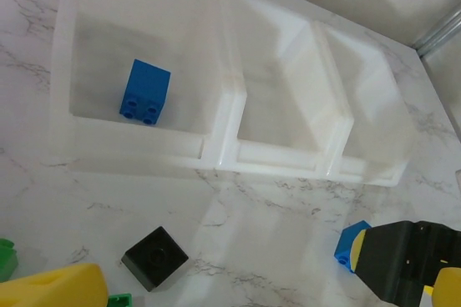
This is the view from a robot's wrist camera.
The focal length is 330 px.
The longest measurement of the blue brick seen at (145, 94) is around 48 millimetres.
The span of the blue brick seen at (145, 94) from edge to edge is 31 millimetres.
distance from the blue brick seen at (145, 94) to the marble seen at (262, 276) is roughly 184 millimetres
